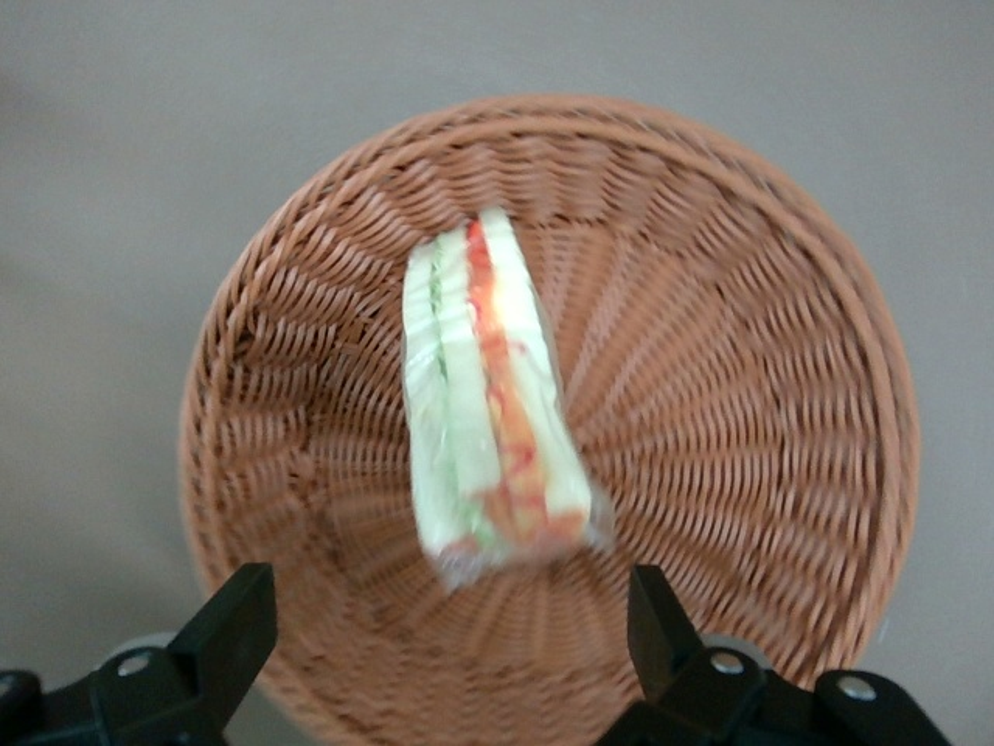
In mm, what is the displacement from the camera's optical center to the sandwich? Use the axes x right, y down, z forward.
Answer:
(-3, 10, 178)
